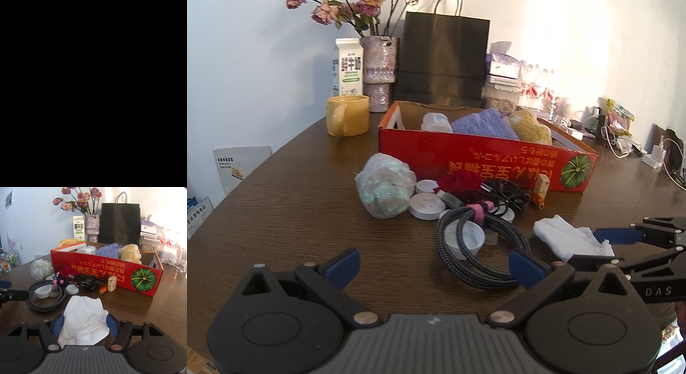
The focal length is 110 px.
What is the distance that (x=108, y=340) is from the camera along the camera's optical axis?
0.126m

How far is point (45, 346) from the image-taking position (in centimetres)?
4.9

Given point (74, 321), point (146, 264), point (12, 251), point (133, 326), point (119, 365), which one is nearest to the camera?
point (119, 365)

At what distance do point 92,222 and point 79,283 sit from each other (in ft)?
1.855

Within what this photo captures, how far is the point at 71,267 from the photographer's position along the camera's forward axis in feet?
1.021

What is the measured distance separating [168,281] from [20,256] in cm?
194.7

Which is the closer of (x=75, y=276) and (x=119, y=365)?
(x=119, y=365)

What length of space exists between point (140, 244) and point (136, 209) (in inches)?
8.90

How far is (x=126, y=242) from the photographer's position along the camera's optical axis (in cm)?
61.8

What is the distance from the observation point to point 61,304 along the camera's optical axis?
0.206 metres

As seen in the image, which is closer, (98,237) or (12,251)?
(98,237)

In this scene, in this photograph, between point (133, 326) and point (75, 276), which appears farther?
point (75, 276)

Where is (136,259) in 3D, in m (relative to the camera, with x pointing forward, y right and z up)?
(0.269, 0.115, 0.059)

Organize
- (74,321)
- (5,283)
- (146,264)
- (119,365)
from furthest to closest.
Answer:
(146,264), (5,283), (74,321), (119,365)

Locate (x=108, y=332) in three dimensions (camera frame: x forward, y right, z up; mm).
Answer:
(124, 20, -66)

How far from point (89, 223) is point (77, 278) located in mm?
552

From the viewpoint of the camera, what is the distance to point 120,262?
0.236 meters

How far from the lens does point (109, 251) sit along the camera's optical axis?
340 millimetres

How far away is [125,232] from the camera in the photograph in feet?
1.958

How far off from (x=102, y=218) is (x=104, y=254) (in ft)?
1.406

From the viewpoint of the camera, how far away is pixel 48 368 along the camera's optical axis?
33 mm

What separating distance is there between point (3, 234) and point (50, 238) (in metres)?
1.665

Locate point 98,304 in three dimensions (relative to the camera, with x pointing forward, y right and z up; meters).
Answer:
(0.172, 0.009, -0.039)
